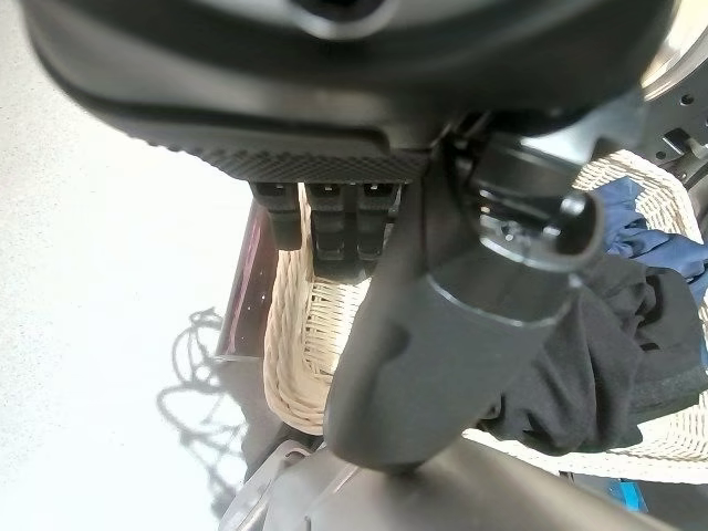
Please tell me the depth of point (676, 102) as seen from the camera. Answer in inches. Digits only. 15.9
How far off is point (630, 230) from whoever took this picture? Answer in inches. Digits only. 16.5
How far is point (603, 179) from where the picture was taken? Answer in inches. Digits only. 17.2
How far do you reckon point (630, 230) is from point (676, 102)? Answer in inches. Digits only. 5.9
